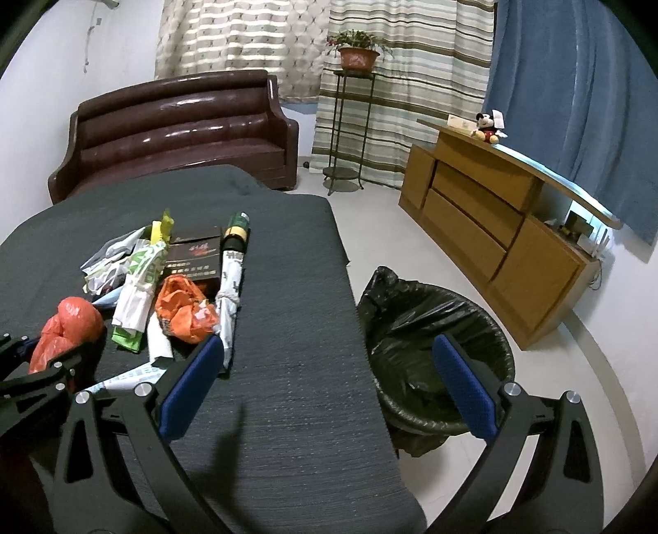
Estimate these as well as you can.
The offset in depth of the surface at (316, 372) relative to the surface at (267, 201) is -18.9 cm.
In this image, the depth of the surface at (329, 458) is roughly 10.8 cm.
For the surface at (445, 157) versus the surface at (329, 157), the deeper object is the surface at (329, 157).
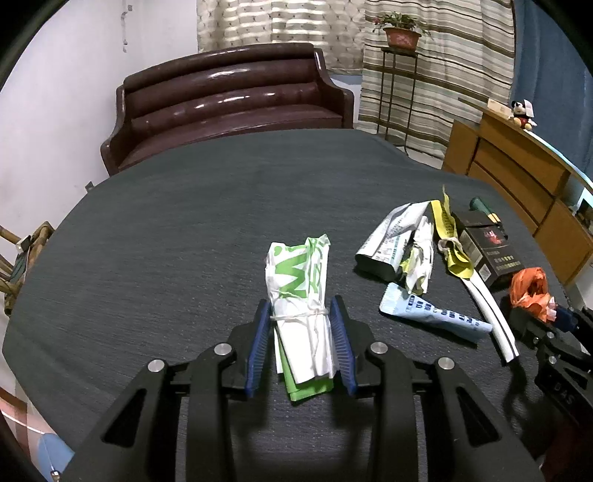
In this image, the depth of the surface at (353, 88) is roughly 171.2 cm.
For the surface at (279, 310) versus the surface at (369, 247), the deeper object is the surface at (369, 247).
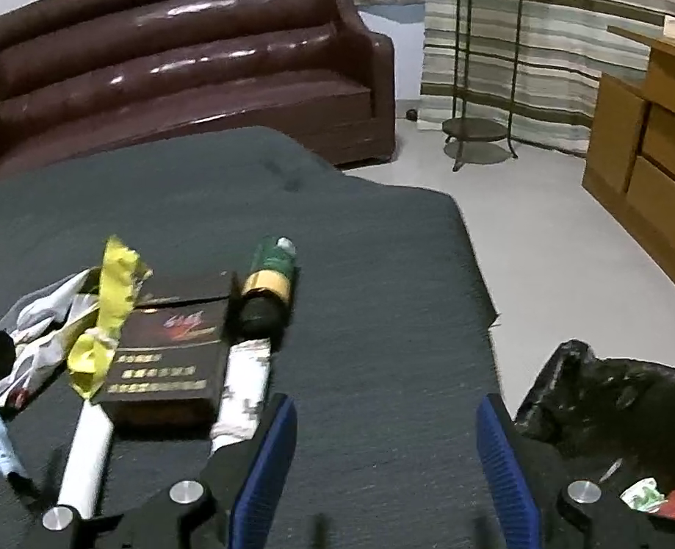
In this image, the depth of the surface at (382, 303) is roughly 23.0 cm.
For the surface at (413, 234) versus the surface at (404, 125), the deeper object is the surface at (404, 125).
